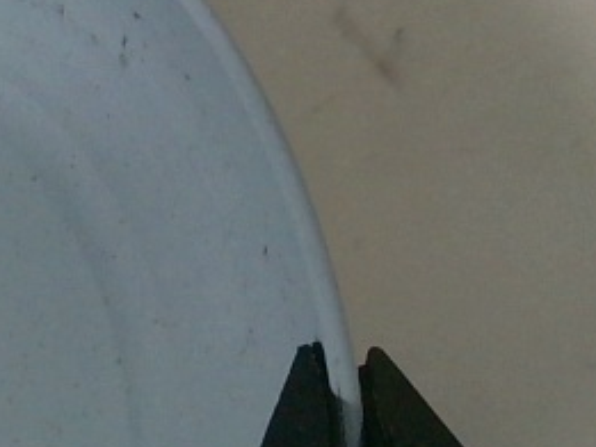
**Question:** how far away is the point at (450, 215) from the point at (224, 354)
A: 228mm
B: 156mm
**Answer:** B: 156mm

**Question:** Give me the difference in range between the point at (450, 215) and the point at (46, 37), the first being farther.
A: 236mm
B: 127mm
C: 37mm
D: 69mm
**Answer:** B: 127mm

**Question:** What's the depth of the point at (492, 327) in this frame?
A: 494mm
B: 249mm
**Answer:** B: 249mm

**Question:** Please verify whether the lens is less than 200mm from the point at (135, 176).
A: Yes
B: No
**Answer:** A: Yes

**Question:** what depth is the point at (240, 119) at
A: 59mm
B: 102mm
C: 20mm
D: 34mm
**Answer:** B: 102mm

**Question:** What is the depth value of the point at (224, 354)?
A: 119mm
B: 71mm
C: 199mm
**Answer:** A: 119mm

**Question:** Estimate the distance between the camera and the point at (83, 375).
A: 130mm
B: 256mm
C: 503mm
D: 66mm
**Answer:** A: 130mm

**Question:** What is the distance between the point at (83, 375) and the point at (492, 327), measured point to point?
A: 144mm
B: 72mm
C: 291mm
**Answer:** A: 144mm

